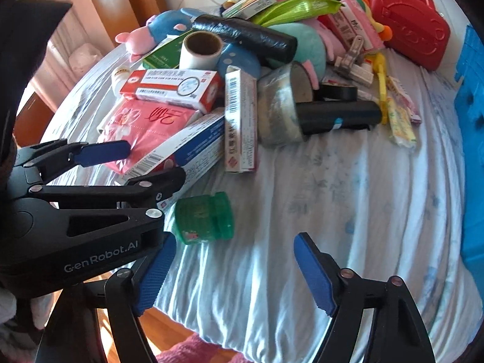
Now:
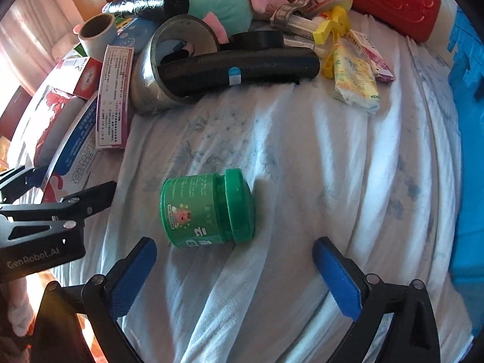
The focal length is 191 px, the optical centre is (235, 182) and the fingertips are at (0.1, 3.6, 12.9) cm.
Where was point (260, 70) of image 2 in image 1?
[352, 121]
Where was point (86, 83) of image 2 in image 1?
[211, 96]
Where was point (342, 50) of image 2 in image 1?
[392, 103]
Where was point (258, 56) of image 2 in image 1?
[351, 109]
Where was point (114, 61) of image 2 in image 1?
[246, 88]
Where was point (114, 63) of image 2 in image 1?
[247, 91]
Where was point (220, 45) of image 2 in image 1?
[314, 91]
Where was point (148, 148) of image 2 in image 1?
[280, 175]
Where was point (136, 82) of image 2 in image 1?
[269, 116]
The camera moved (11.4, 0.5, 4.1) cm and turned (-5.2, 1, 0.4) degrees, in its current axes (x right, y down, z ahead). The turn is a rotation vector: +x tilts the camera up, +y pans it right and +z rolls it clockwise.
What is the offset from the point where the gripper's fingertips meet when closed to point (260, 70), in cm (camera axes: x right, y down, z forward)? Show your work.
In image 1: (352, 121)
Lens distortion: too large to triangulate
Depth ~ 14.4 cm
Right of the camera ~ 2.2 cm
Down from the camera ~ -9.7 cm
Offset = (right, down, depth) - fingertips = (2.2, -9.7, 14.4) - (0.1, 3.6, 12.9) = (2.1, -13.3, 1.5) cm
Between the fingers? no
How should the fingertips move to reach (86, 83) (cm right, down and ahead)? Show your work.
In image 1: (211, 96)
Lens distortion: too large to triangulate
Depth ~ 12.3 cm
Right of the camera ~ -14.4 cm
Down from the camera ~ -9.6 cm
Offset = (right, down, depth) - fingertips = (-14.4, -9.6, 12.3) - (0.1, 3.6, 12.9) = (-14.5, -13.2, -0.6) cm
Between the fingers? no
